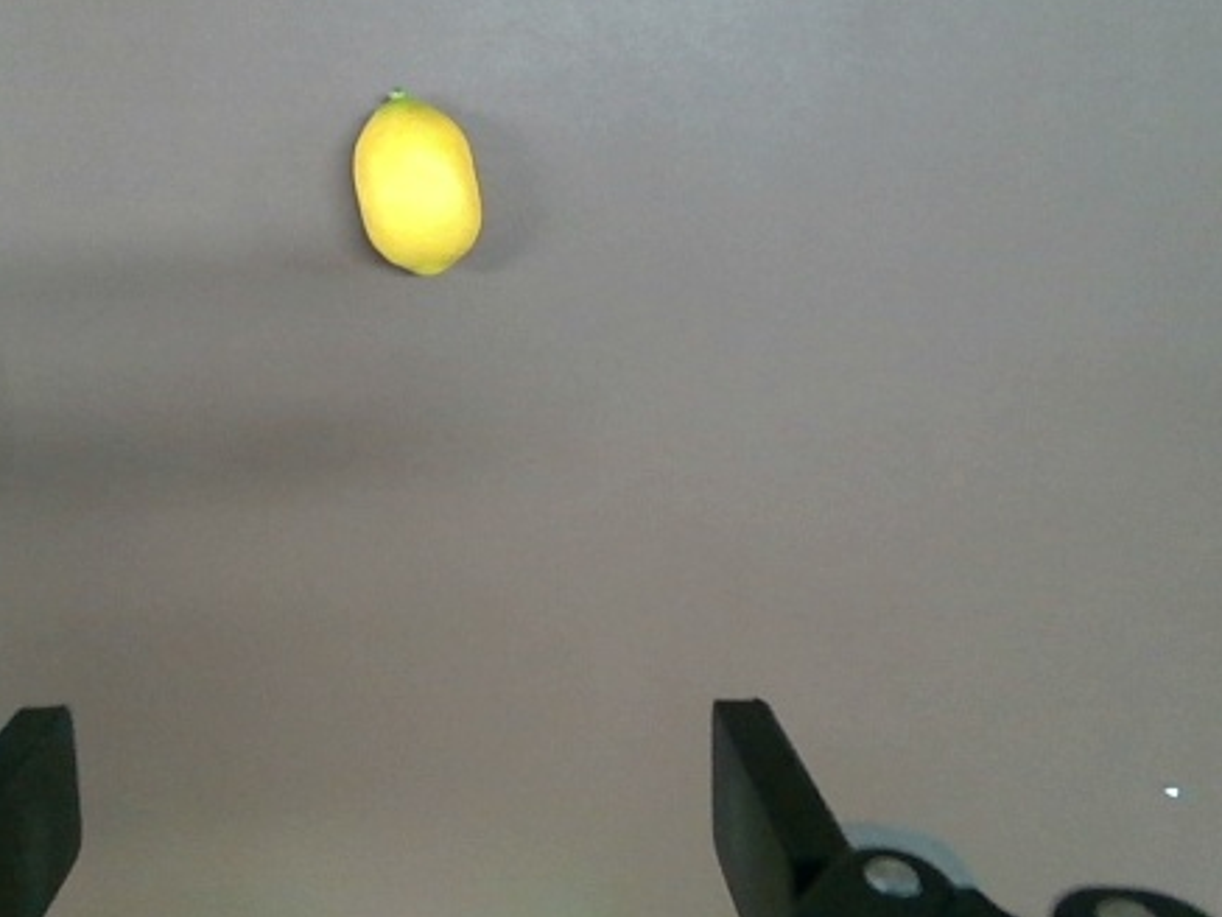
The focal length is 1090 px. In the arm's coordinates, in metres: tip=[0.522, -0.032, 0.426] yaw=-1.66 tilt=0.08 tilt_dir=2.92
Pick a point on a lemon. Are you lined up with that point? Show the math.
Lemon: at (418, 185)
Going straight down, the gripper lands at: (447, 283)
Offset right in the image ≈ -0.011 m
Offset up in the image ≈ 0.056 m
Image right, in the arm's axes = (cos(yaw), sin(yaw)) = (cos(-1.66), sin(-1.66)) = (-0.089, -0.996)
Image up, in the arm's axes = (-sin(yaw), cos(yaw)) = (0.996, -0.089)
Move = offset right × image right + offset up × image up = -0.011 × (-0.089, -0.996) + 0.056 × (0.996, -0.089) = (0.057, 0.006) m
Goal = tip + move = (0.522, -0.032) + (0.057, 0.006) = (0.579, -0.026) m
Length of the move = √(0.057² + 0.006²) = 0.057 m
Lined up (within 0.02 m)? 0.057 ≥ 0.02, so no
